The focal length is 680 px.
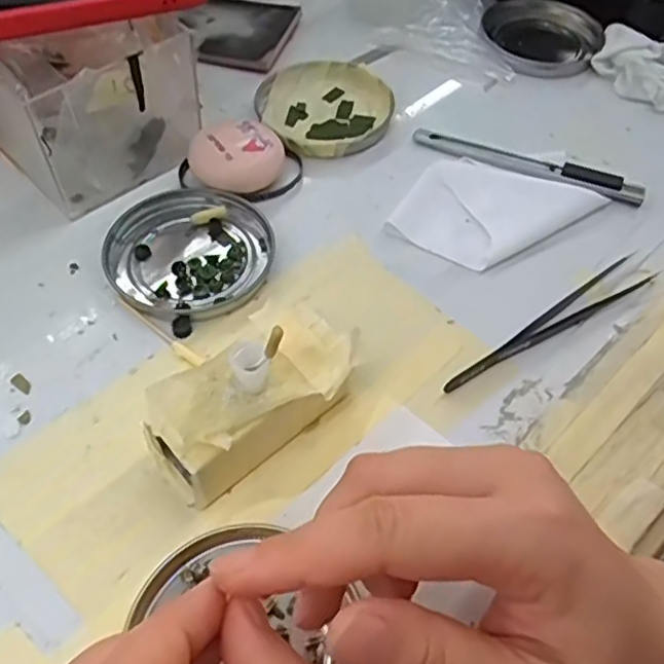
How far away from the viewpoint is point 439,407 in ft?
0.948

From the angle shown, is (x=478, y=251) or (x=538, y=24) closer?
(x=478, y=251)

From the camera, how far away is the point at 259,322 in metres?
0.275

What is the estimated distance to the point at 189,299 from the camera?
319 mm

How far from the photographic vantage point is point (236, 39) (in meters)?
0.436

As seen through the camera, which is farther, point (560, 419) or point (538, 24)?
point (538, 24)

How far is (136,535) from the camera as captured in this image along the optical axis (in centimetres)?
25.4

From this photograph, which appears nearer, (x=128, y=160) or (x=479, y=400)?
(x=479, y=400)

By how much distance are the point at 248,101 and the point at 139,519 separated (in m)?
0.254

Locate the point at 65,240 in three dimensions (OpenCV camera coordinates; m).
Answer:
(-0.132, -0.046, 0.339)

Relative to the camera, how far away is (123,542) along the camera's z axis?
252 mm

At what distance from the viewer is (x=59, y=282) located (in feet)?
1.064

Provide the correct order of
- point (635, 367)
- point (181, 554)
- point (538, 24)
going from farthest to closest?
point (538, 24) > point (635, 367) > point (181, 554)

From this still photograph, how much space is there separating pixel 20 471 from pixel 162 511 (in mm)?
60

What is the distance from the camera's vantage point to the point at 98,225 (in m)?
0.344

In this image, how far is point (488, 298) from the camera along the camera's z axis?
326 millimetres

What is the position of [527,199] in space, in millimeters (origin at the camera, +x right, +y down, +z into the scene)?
(103, -69, 359)

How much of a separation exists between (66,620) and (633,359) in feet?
0.823

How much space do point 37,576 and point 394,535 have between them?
148 millimetres

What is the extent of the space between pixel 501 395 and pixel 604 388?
4.5 cm

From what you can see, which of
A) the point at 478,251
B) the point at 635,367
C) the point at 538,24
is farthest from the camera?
the point at 538,24

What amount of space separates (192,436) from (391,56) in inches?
12.11

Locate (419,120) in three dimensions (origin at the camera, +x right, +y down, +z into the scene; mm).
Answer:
(51, -123, 398)
